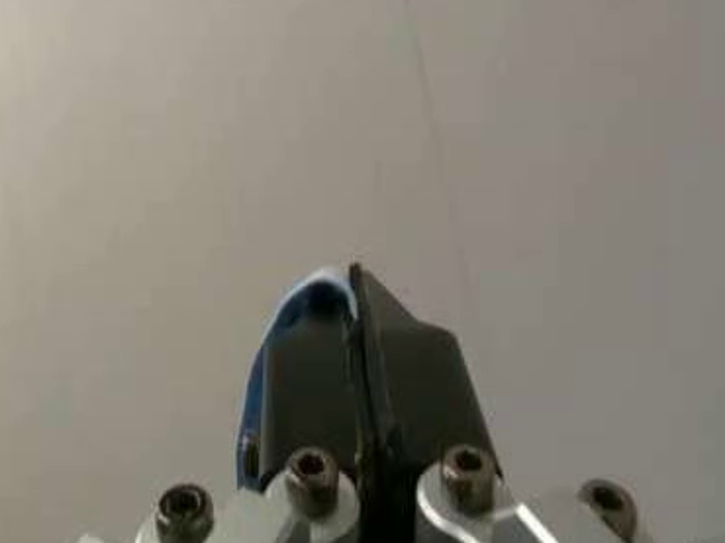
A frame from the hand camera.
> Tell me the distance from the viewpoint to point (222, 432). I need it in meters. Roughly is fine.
0.91 m.
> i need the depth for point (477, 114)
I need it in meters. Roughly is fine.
0.65 m.
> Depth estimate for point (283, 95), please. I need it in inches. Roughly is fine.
31 in.
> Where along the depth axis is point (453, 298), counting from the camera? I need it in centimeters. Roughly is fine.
67 cm.
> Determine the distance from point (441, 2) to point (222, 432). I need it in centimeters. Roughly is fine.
53 cm.
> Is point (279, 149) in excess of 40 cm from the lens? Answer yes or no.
Yes.
